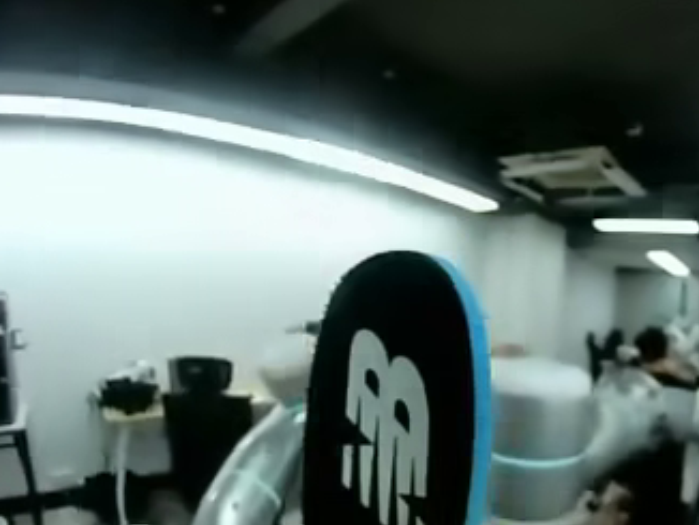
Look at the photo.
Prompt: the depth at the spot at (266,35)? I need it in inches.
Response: 100.5 in

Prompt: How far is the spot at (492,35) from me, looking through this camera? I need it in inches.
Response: 112.5 in

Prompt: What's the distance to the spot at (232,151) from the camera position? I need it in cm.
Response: 337.2 cm

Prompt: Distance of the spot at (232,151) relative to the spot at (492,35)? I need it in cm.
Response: 204.1 cm

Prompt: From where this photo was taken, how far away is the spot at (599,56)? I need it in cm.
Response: 271.5 cm

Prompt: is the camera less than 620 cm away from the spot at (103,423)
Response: yes

